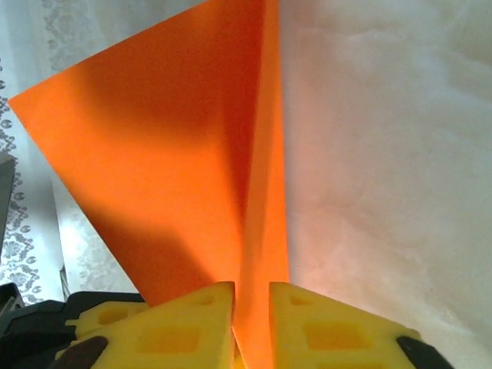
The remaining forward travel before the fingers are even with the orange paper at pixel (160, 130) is 1.5 inches.
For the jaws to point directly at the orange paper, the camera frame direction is up.
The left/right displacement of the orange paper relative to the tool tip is 1.1 inches to the left.
